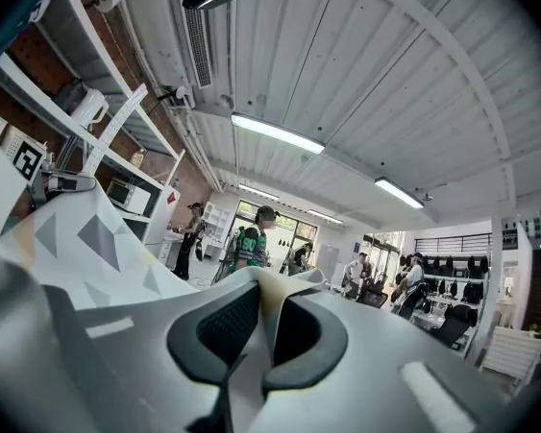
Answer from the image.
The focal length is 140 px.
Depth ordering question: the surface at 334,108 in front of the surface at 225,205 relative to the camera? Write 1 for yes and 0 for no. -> 1
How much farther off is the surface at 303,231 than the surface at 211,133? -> 2.62m
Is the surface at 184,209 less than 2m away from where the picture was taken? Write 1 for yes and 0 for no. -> 0
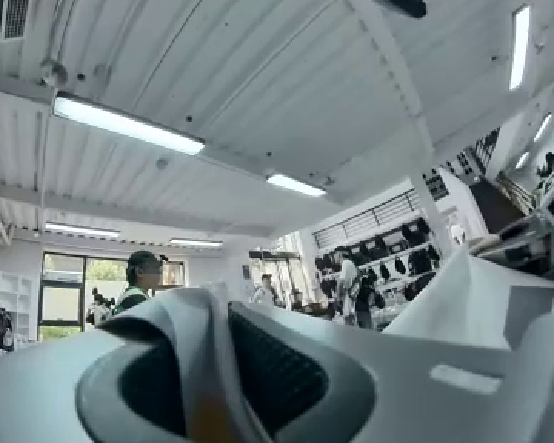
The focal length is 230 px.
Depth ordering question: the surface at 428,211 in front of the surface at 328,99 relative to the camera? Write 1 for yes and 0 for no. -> 0
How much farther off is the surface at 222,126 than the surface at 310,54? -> 0.50m
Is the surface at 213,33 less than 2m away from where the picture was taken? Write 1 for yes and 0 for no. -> 1
